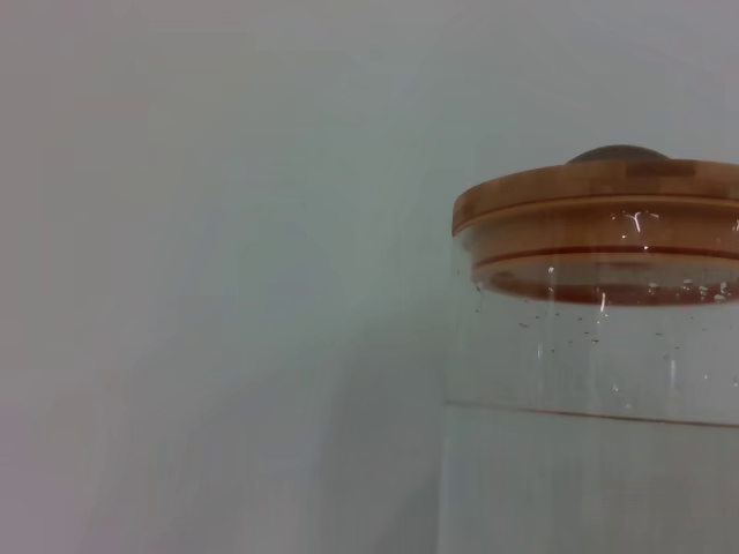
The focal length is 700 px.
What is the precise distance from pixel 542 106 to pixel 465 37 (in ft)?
0.22

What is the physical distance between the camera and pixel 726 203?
0.804 feet

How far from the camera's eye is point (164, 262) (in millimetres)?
406

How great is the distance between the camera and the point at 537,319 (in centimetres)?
27.5

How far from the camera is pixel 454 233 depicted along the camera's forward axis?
319 mm

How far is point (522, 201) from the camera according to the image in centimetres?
26.9

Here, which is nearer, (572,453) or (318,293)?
(572,453)

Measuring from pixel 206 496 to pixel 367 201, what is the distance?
192mm

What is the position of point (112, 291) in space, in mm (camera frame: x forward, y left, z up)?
(400, 141, -6)

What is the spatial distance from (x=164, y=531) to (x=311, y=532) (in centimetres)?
7.8

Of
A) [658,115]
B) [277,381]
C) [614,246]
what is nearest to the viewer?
[614,246]

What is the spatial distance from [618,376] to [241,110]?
0.909 ft

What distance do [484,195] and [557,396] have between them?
0.08 metres

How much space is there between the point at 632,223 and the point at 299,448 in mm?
225

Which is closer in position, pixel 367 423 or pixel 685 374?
pixel 685 374

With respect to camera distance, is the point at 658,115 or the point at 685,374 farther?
the point at 658,115

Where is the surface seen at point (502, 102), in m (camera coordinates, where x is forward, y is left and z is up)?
(0.446, -0.089, 0.113)

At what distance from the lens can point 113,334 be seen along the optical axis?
0.40 meters

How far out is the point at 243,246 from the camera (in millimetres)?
412

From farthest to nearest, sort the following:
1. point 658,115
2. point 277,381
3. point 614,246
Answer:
point 658,115 > point 277,381 > point 614,246

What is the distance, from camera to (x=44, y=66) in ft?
1.38

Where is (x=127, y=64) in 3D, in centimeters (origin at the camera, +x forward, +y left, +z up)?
(42.7, 14.1, 13.0)

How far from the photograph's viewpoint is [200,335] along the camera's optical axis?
0.40m
